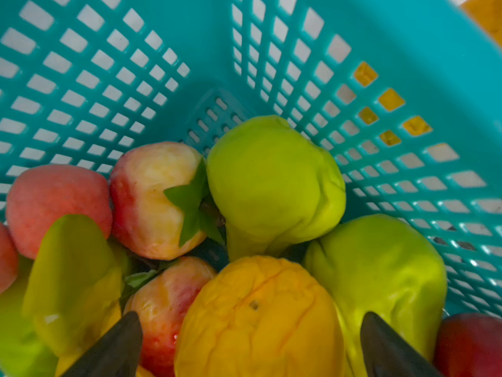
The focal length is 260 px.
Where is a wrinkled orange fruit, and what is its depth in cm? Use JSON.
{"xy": [258, 359], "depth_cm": 8.2}
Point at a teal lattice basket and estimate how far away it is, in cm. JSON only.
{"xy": [66, 60], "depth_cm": 10.2}
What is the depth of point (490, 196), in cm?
7.2
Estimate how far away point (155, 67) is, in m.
0.135
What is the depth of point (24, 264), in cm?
11.6
